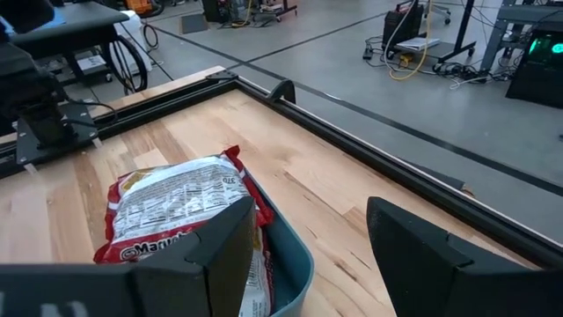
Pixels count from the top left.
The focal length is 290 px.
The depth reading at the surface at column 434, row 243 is 7 cm.
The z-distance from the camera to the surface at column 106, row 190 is 44 cm.
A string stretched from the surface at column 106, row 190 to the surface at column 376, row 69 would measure 306 cm.
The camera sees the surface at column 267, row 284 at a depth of 25 cm.
